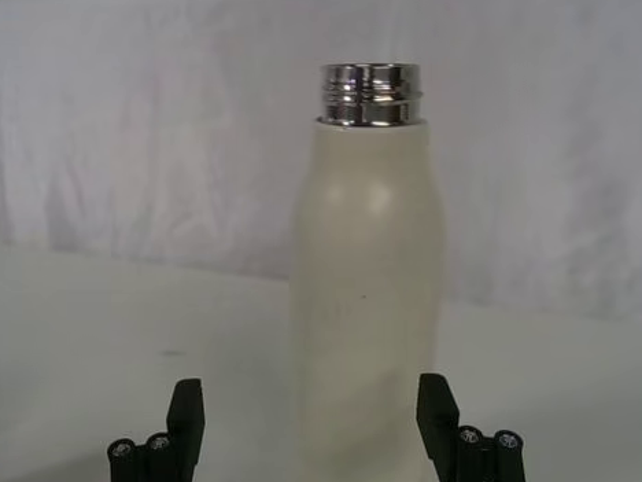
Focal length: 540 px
If I drew a straight line from point (416, 342) to the thermos at (372, 305), how long would it be?
2.8 cm
Which is further into the scene, point (107, 414) or the thermos at (372, 305)?
point (107, 414)
depth of point (242, 238) relative to point (338, 88), how much more
43.0 cm
